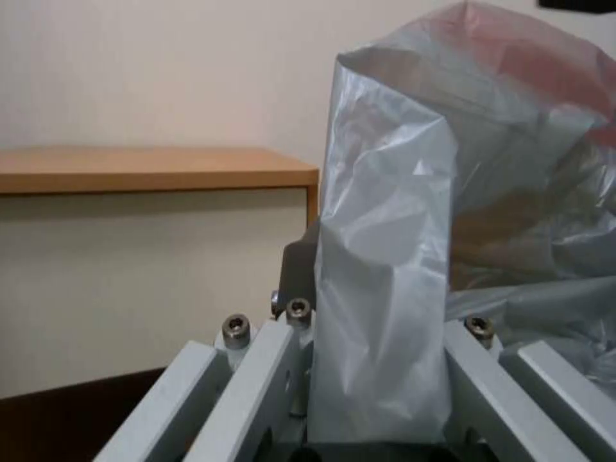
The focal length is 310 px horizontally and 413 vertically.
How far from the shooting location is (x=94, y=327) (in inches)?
12.22

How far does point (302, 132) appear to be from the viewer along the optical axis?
66.7 cm

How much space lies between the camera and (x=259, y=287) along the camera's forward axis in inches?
14.04

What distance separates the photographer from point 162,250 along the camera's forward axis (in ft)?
1.035

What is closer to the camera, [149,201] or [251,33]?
[149,201]

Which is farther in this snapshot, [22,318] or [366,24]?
[366,24]

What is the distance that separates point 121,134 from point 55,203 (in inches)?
12.98

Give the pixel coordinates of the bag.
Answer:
(384, 224)

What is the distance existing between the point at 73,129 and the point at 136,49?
0.496 ft

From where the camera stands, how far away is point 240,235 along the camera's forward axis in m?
0.337

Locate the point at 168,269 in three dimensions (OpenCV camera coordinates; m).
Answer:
(-0.144, 0.030, 0.321)

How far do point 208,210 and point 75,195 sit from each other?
4.58 inches

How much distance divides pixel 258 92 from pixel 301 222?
0.347 metres

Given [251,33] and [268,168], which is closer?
[268,168]

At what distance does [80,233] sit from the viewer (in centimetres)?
29.1

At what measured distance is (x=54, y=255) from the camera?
288 mm

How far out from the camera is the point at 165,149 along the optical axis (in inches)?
21.85

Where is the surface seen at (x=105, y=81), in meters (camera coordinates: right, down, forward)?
(-0.355, -0.196, 0.546)
